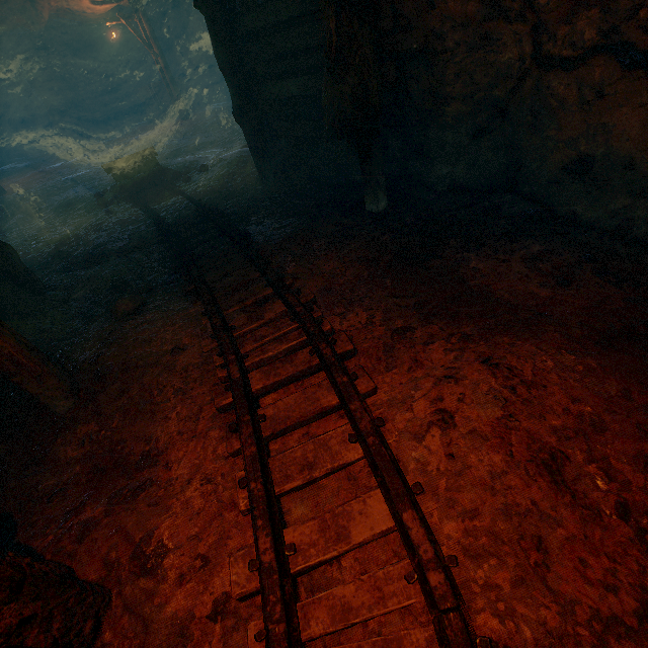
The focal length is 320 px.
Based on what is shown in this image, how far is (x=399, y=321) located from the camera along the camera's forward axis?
2906mm

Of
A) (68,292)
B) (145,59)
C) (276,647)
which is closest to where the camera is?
(276,647)

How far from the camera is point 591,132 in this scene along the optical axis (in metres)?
2.91

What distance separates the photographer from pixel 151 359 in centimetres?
301

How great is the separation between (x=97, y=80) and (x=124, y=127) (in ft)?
9.19

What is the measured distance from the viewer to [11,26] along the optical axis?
44.2 ft

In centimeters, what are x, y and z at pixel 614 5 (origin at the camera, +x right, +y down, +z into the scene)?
(217, -238, 242)

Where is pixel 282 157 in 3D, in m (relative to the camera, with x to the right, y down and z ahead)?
(-0.71, -2.88, 5.61)

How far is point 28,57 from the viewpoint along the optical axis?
18.0 metres

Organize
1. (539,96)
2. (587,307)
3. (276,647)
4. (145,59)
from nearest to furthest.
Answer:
(276,647), (587,307), (539,96), (145,59)

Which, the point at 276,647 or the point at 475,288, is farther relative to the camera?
the point at 475,288

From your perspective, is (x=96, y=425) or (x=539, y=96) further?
(x=539, y=96)

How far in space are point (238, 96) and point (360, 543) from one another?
614 cm

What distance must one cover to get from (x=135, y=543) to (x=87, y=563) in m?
0.27

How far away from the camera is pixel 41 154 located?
2061cm

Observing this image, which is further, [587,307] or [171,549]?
[587,307]

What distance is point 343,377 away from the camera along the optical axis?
2283mm

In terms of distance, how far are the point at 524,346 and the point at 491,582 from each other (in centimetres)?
141

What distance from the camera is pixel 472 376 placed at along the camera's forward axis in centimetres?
210

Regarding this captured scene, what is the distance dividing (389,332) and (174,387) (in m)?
1.89

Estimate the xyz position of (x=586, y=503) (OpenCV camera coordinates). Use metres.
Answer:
(1.26, 0.87, 1.56)

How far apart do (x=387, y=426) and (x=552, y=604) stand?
1.02 meters

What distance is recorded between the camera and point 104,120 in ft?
69.7
